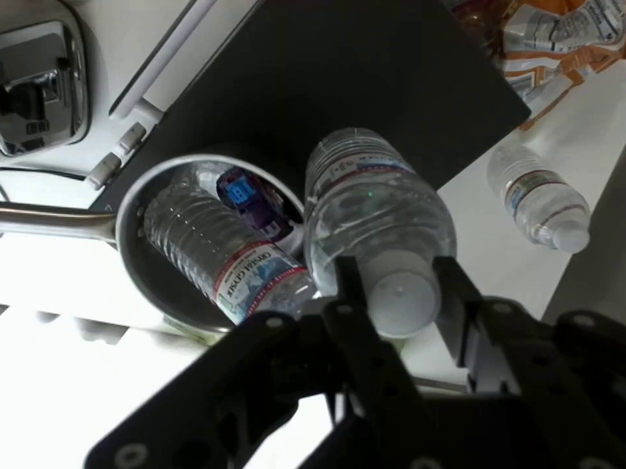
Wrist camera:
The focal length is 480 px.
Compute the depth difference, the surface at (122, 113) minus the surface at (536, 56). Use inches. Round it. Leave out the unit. -3
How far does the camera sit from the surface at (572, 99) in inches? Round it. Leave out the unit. 21
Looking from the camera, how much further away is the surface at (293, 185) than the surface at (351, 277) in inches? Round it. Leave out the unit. 8
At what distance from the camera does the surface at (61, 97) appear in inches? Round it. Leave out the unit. 21
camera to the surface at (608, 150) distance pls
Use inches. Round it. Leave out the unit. 22
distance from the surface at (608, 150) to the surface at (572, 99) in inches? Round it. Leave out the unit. 3
